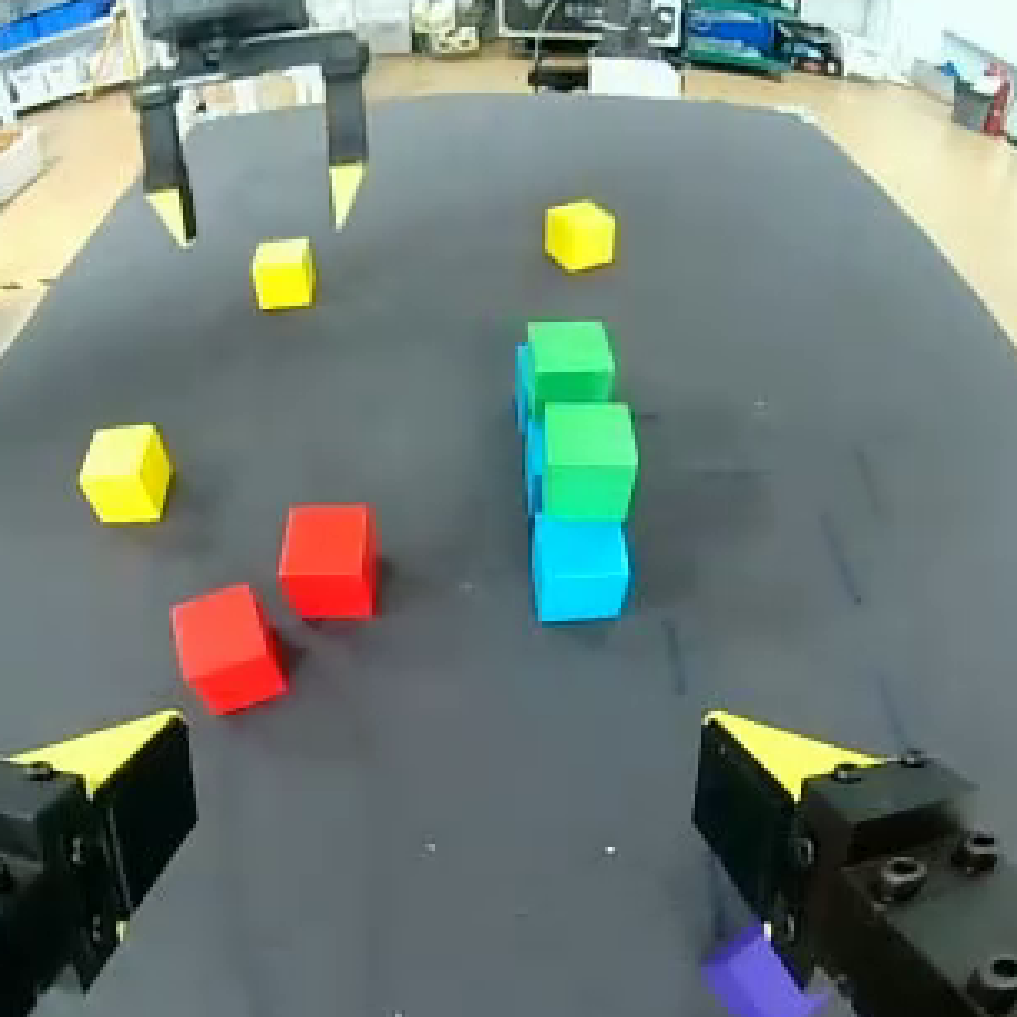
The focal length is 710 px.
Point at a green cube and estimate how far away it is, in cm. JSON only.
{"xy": [593, 460], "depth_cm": 22.8}
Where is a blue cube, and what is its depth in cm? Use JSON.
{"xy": [576, 560], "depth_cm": 23.7}
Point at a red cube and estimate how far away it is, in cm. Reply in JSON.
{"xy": [327, 560], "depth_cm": 24.0}
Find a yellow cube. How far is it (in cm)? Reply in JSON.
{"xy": [127, 470], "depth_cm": 27.1}
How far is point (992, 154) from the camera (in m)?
2.85
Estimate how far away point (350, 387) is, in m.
0.35
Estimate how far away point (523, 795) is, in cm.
21.1
